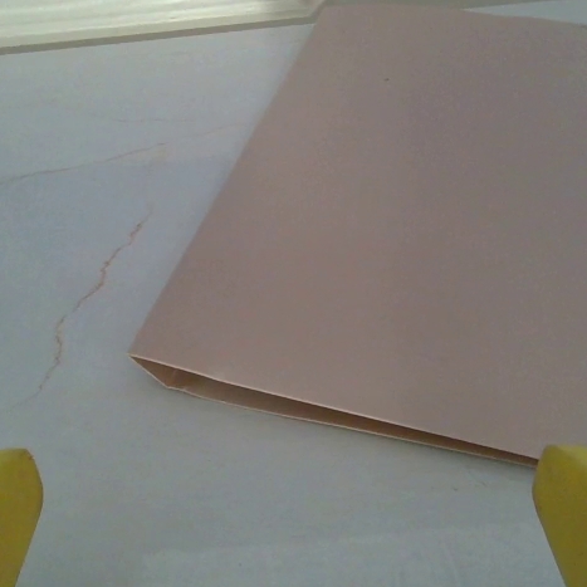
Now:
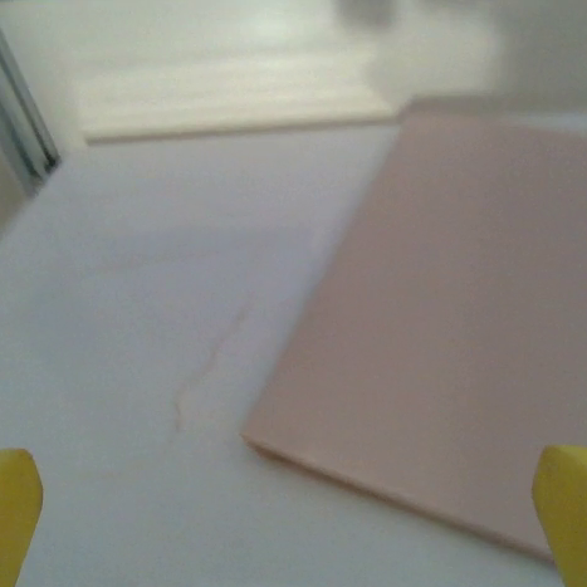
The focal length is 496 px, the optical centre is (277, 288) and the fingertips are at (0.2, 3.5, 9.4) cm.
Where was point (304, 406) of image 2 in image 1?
[209, 319]
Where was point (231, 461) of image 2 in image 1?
[122, 392]
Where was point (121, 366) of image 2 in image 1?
out of view
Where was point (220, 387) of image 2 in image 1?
[108, 308]
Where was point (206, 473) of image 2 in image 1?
[91, 407]
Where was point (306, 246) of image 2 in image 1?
[211, 153]
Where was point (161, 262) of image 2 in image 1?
[39, 178]
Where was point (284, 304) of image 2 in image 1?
[185, 214]
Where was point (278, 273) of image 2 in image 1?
[178, 182]
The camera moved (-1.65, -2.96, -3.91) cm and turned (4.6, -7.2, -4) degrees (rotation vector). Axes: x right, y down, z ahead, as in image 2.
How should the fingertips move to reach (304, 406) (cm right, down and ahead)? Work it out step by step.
Match in image 1: (209, 319)
Lens distortion: small
With the camera's turn undone = (209, 319) rotated by (-4.6, 7.2, 4) degrees = (268, 356)
Shift in y = 356 - 406 = -50 px
Pixels from centre = 356 - 288 = 68 px
Depth = (focal length × move down - pixels from centre × move ahead) / shift = (496 × (-2.96) - 68 × (-3.91)) / (-50) = (-1468.16 - (-265.88)) / (-50) = -1202.28 / (-50) = 24.0 cm
Right of the camera = (x - centre x) × depth / focal length = (304 - 277) × 24.0 / 496 = 1.3 cm
Down from the camera = (y - centre y) × depth / focal length = (406 - 288) × 24.0 / 496 = 5.7 cm
Offset = (right, down, depth) - fingertips = (1.3, 5.7, 24.0) - (0.2, 3.5, 9.4) = (1.1, 2.2, 14.6) cm
Between the fingers? no
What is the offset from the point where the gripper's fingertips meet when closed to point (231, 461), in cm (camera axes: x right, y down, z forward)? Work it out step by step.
Match in image 1: (122, 392)
Lens distortion: small
With the camera's turn undone = (122, 392) rotated by (-4.6, 7.2, 4) degrees = (178, 421)
Shift in x = 178 - 231 = -53 px
Pixels from centre = 178 - 277 = -99 px
Depth = (focal length × move right - pixels from centre × move ahead) / shift = (496 × (-1.65) - (-99) × (-3.91)) / (-53) = (-818.4 - 387.09) / (-53) = -1205.49 / (-53) = 22.7 cm
Right of the camera = (x - centre x) × depth / focal length = (231 - 277) × 22.7 / 496 = -2.1 cm
Down from the camera = (y - centre y) × depth / focal length = (461 - 288) × 22.7 / 496 = 7.9 cm
Offset = (right, down, depth) - fingertips = (-2.1, 7.9, 22.7) - (0.2, 3.5, 9.4) = (-2.3, 4.4, 13.3) cm
Between the fingers? no
